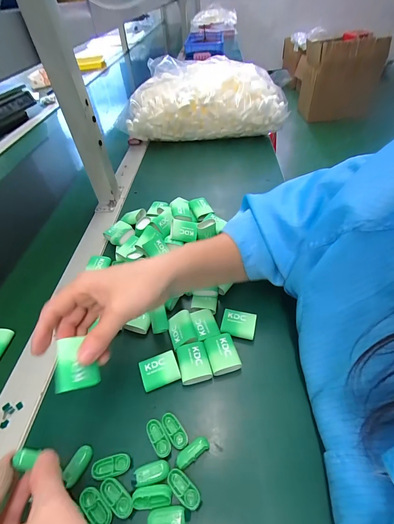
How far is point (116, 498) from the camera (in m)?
0.235
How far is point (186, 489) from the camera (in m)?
0.236
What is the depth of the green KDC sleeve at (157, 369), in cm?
30.8
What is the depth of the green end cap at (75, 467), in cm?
25.5
